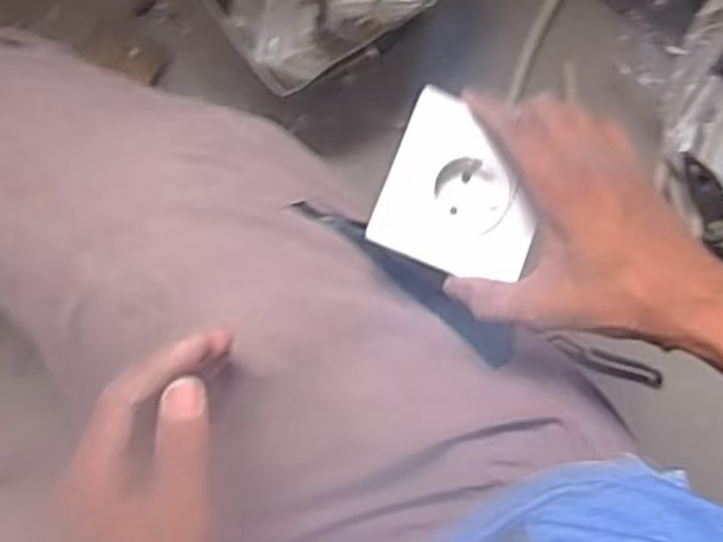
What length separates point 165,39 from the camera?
0.741 m

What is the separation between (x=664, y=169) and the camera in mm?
714

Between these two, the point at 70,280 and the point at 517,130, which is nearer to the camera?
the point at 517,130

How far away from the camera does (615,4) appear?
0.731 m

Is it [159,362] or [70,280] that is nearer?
[159,362]

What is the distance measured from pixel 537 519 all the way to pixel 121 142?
299 millimetres

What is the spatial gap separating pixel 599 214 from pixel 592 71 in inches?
14.92

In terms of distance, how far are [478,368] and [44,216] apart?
24.8 centimetres

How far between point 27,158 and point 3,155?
1.2 cm

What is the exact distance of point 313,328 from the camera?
45.2 centimetres

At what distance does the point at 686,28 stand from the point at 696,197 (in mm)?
154

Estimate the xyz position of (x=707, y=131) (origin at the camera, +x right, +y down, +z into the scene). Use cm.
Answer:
(31.4, -12.5, 71.3)

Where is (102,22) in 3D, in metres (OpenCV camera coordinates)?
(-0.221, -0.218, 0.733)

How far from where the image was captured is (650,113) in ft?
2.312

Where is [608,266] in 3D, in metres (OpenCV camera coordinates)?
(0.120, -0.002, 0.390)

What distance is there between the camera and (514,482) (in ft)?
1.443

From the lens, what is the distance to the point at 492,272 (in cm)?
44.6

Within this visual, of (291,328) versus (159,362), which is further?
(291,328)

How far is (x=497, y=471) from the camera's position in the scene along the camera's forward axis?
43.9 cm

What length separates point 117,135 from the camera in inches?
18.76

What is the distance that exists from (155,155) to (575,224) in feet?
0.772
